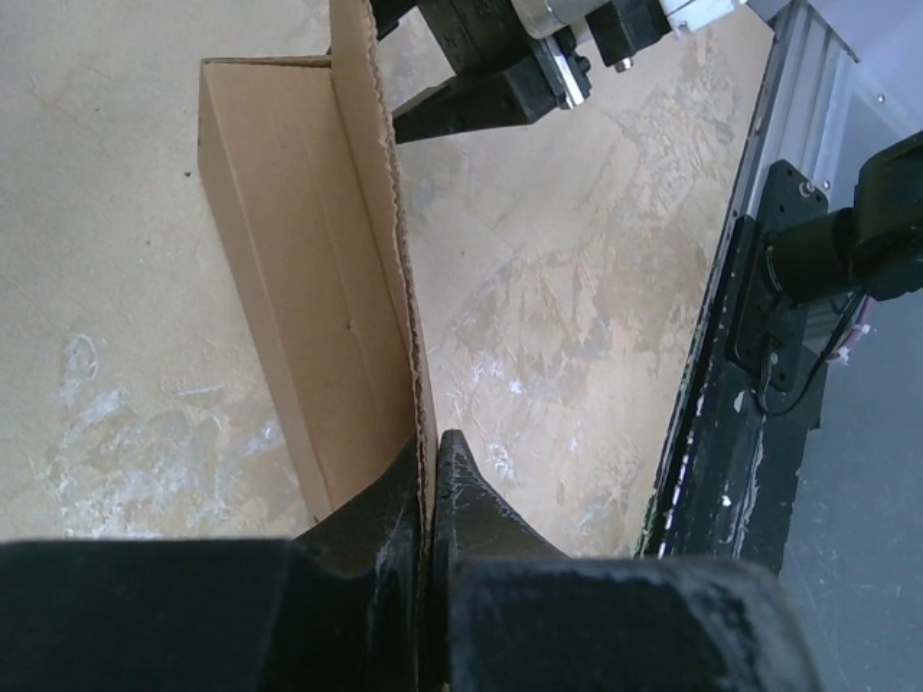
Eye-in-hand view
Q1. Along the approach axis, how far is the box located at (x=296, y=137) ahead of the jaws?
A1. 3.7 in.

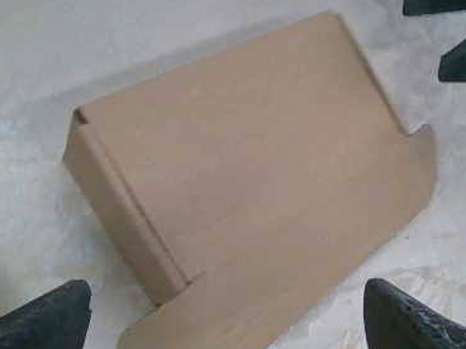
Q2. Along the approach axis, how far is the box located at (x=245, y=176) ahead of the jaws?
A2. 3.8 in.

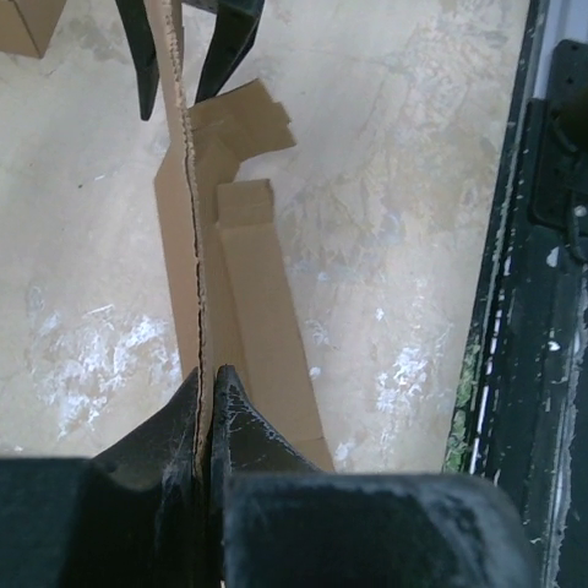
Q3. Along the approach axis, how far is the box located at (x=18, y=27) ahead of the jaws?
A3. 14.0 in.

